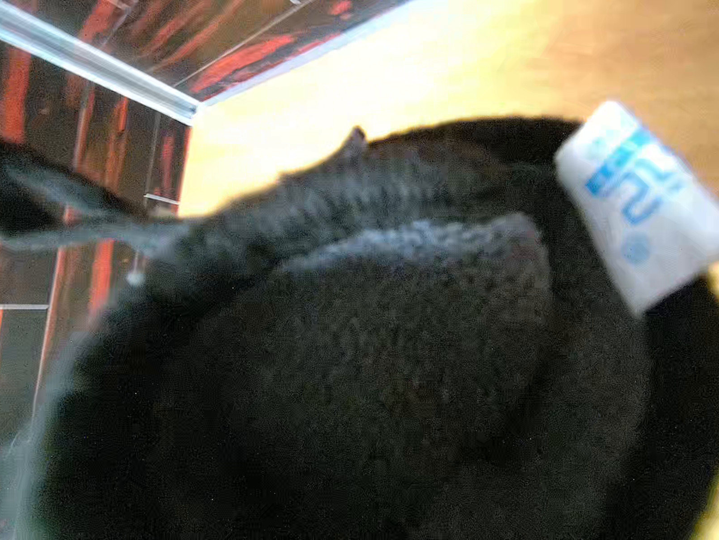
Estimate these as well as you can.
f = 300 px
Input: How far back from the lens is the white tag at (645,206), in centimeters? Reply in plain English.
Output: The camera is separated from the white tag at (645,206) by 5.6 centimeters.
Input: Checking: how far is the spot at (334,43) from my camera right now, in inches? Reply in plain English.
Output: In this image, the depth of the spot at (334,43) is roughly 15.2 inches.
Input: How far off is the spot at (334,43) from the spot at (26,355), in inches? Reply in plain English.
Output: As the crow flies, the spot at (26,355) to the spot at (334,43) is 28.6 inches.
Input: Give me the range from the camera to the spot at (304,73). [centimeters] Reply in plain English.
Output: The camera sees the spot at (304,73) at a depth of 41.5 centimeters.
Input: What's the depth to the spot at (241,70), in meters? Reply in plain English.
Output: The estimated depth of the spot at (241,70) from the camera is 0.533 meters.
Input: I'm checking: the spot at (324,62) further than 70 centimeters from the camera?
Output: No.
